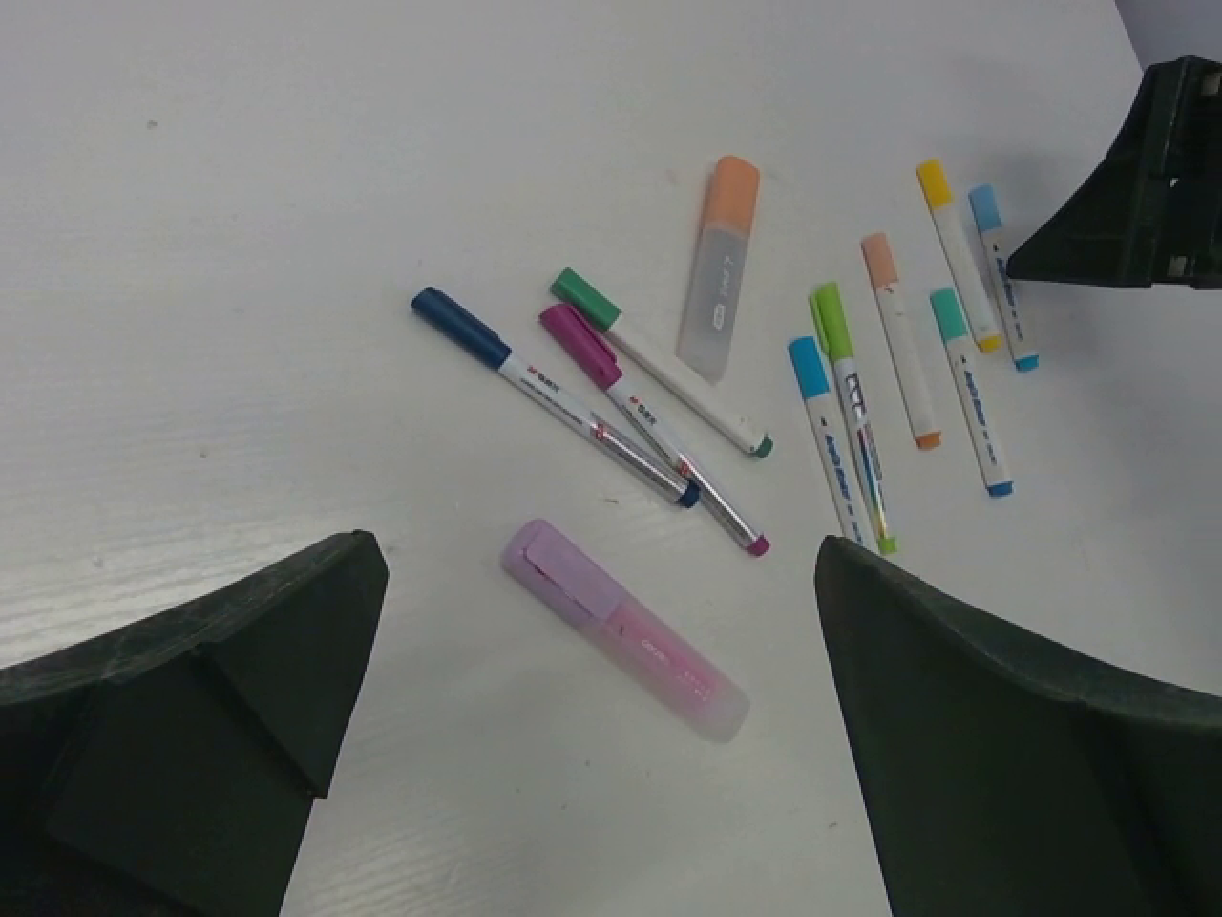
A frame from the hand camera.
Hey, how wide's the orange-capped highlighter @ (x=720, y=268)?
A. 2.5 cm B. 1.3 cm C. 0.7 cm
A
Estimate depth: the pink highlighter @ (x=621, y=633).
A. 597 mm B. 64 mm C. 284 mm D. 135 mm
C
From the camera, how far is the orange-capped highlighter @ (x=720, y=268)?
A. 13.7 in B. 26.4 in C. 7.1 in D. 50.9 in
A
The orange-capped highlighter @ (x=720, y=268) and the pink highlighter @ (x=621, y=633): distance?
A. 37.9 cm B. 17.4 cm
B
